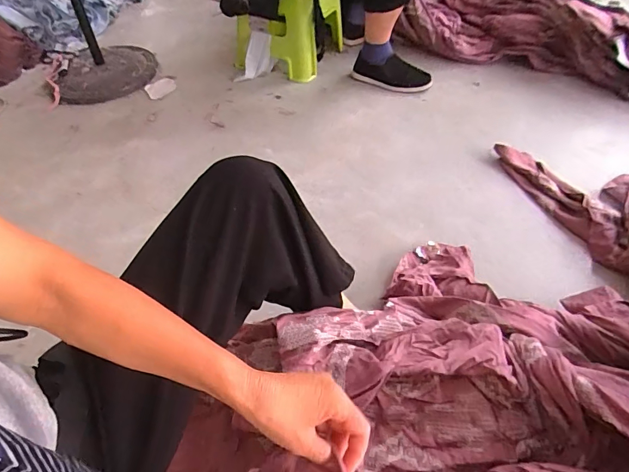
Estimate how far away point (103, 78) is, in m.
1.487
